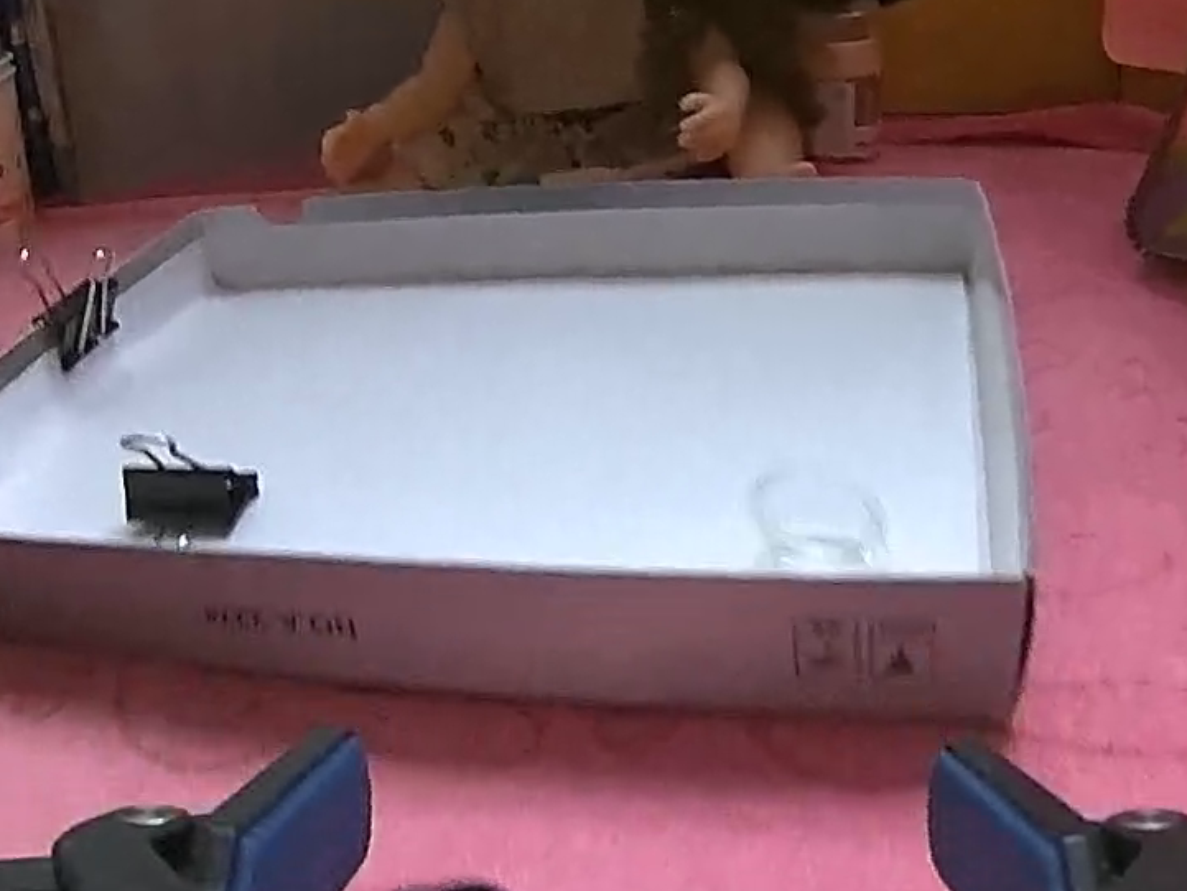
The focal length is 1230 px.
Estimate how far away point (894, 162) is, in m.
0.537
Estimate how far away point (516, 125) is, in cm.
53.3
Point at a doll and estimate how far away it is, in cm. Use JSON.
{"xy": [578, 20], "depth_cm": 49.7}
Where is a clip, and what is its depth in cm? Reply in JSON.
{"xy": [186, 498], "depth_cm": 30.9}
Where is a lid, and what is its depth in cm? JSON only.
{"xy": [430, 638], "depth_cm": 24.4}
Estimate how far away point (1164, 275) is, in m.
0.406
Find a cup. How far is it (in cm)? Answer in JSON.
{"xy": [817, 522], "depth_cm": 29.5}
